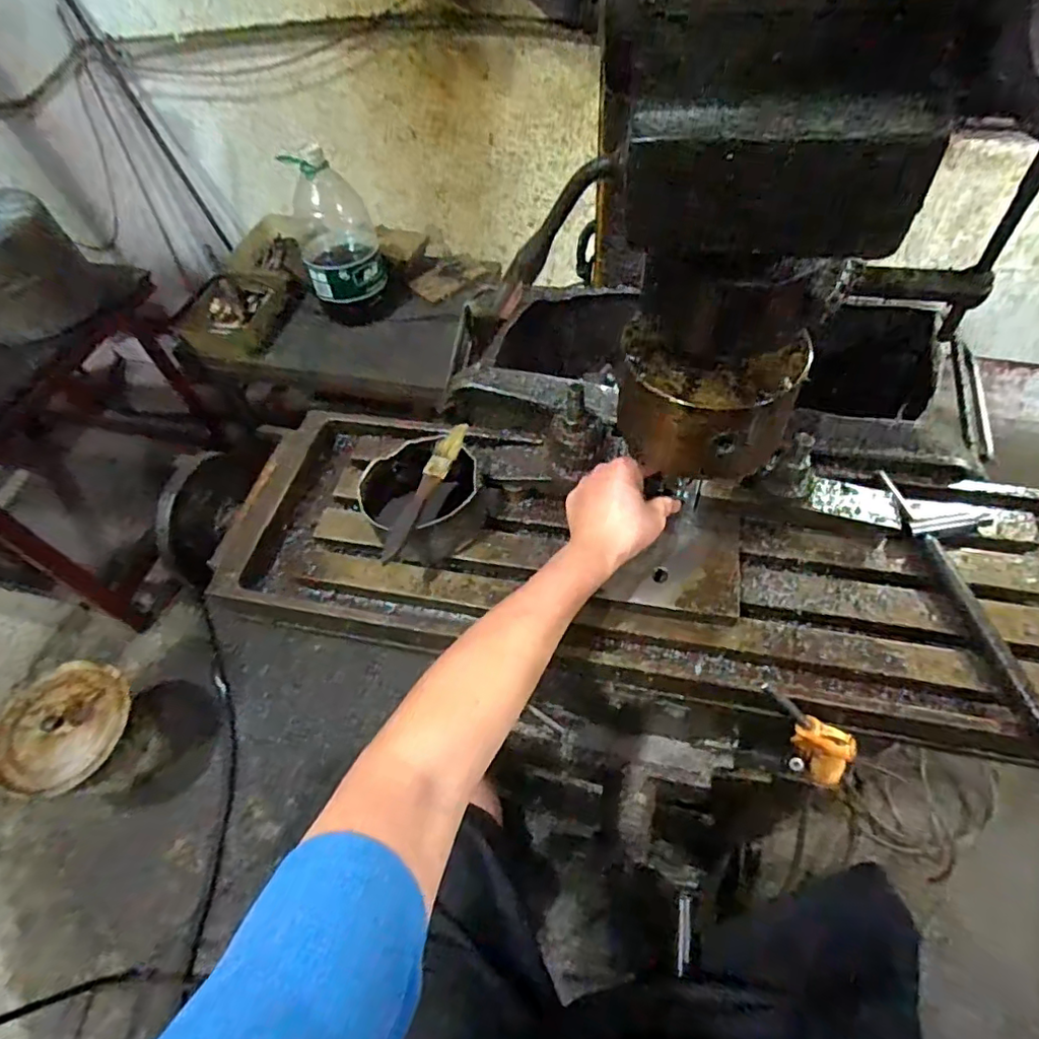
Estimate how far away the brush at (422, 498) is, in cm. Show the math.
Opposite edges: (462, 424), (383, 564)
True size across the view ≈ 14.1 cm
Apparent size = √((462 − 383)² + (564 − 424)²) = 161 px
Focal length ≈ 590 px
Depth = focal length × true size / apparent size = 590 × 14.1 / 161 = 51.7 cm
